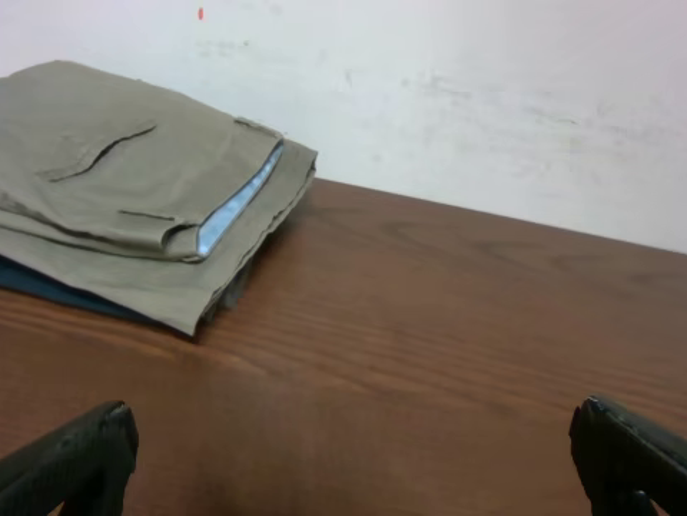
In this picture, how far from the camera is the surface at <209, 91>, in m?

0.556 metres

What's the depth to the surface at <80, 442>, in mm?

78 millimetres

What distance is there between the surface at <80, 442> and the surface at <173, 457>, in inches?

7.8 inches

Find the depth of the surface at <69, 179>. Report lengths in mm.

347 millimetres

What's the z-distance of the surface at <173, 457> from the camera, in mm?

253 millimetres

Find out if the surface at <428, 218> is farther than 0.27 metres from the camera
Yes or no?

yes

